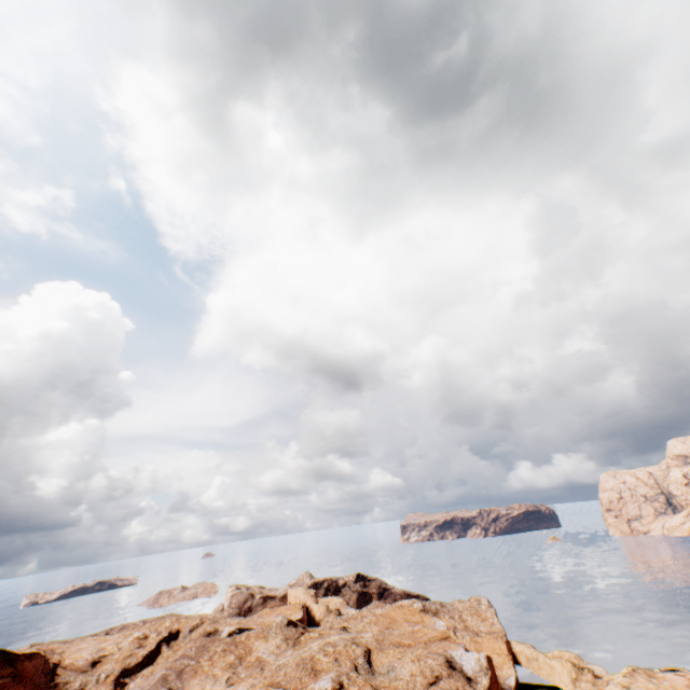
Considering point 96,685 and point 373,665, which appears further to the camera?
point 96,685

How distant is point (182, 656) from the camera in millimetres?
43750

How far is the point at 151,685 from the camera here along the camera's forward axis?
123ft

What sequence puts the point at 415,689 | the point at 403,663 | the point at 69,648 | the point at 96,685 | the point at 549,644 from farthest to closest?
the point at 549,644, the point at 69,648, the point at 96,685, the point at 403,663, the point at 415,689

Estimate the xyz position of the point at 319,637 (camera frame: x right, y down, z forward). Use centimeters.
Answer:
(-361, 4176, 4922)

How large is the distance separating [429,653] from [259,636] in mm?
28860

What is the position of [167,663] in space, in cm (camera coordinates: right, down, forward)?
(-2175, 3907, 4231)

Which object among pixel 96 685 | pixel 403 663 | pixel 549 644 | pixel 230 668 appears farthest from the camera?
pixel 549 644

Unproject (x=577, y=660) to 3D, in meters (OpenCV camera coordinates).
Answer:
(32.96, 44.73, 48.94)

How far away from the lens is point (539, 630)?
6881 cm

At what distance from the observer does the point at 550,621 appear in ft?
238

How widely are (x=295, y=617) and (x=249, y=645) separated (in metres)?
19.8

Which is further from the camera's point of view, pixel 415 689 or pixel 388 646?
pixel 388 646

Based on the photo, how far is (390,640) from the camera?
4331 centimetres

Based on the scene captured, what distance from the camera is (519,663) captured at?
165ft

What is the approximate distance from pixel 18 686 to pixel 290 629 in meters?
30.5

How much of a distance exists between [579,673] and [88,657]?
6945 centimetres

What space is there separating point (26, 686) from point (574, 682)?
6417cm

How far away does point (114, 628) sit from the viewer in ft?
242

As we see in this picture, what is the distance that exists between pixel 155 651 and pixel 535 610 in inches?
3100

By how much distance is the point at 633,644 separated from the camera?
58938 millimetres

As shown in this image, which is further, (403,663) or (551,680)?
(551,680)

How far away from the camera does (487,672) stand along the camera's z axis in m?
32.3
